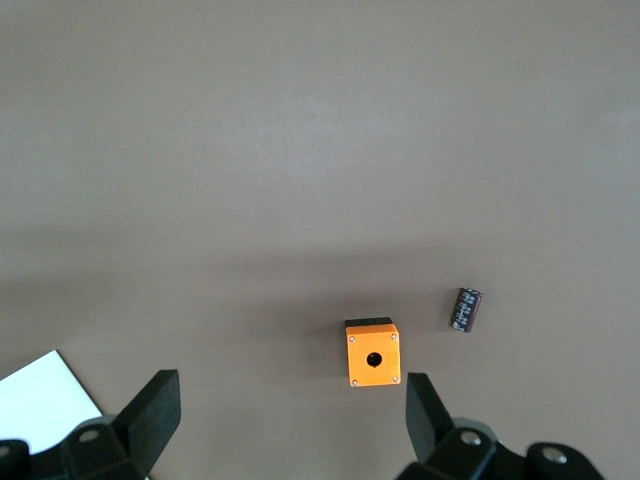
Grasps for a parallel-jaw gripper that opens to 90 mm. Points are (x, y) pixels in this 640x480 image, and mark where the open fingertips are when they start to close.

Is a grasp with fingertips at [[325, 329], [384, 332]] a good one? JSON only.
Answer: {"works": false, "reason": "finger_hits_object"}

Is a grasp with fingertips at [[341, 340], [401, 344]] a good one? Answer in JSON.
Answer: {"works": true}

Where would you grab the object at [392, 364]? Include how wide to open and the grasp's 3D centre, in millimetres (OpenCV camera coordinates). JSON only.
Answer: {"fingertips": [[341, 352], [402, 348]], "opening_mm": 90, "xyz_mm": [72, 160, 567]}

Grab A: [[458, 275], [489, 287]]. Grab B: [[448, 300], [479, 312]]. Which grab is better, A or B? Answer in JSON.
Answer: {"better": "B", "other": "slips"}

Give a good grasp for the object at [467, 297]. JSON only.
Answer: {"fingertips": [[442, 303], [484, 313]]}

